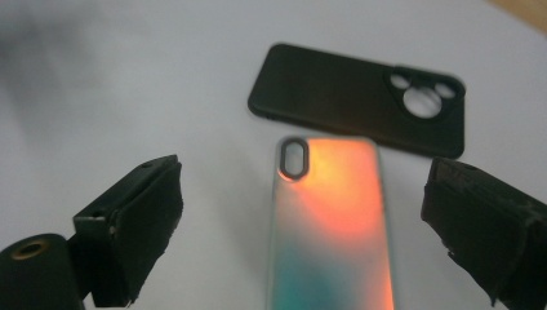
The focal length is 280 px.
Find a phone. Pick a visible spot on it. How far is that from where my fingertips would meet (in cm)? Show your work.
Where the fingertips would meet: at (295, 170), depth ≈ 11.2 cm
Phone: at (329, 255), depth ≈ 17.1 cm
Ahead = object depth − fingertip depth = 17.1 − 11.2 = 5.9 cm
Right of the fingertips ≈ 2.6 cm
Down from the fingertips ≈ 5.5 cm
Straight-line distance = √(ahead² + right² + down²) = √(5.9² + 2.6² + 5.5²) = 8.5 cm
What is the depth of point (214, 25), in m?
0.28
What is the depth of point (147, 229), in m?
0.06
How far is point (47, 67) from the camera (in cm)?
25.2
